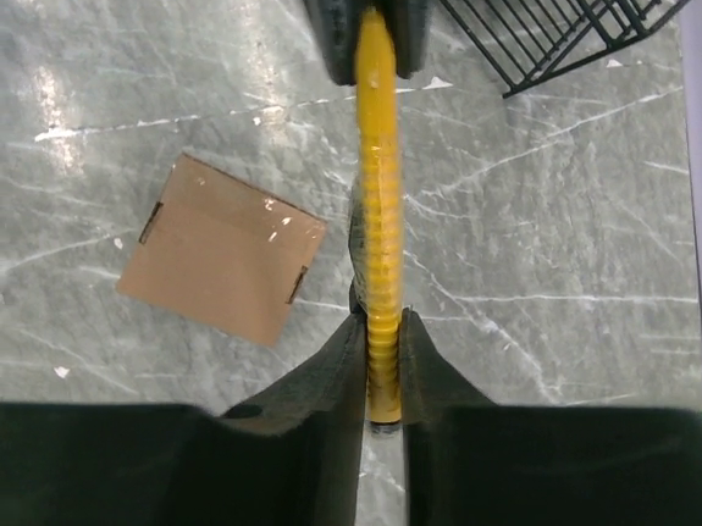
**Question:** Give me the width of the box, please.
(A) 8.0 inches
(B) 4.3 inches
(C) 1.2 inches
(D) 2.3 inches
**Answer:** B

